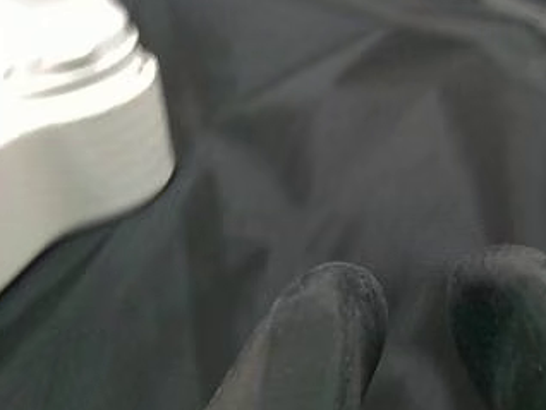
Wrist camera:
Which of the point at [289, 374] and the point at [126, 28] is the camera farther from? -> the point at [126, 28]
does the point at [201, 112] sit further than 370 millimetres away from the lens
Return a boolean. -> false
Range to the point at [191, 307], in mm? A rough figure will do. -> approx. 184 millimetres
